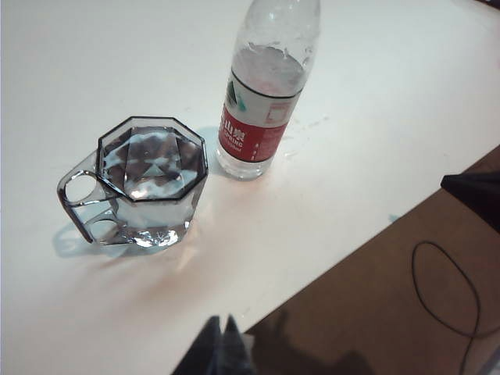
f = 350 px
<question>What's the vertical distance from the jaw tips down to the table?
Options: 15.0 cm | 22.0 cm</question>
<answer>22.0 cm</answer>
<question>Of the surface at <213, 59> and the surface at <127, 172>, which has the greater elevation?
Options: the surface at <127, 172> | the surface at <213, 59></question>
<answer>the surface at <127, 172></answer>
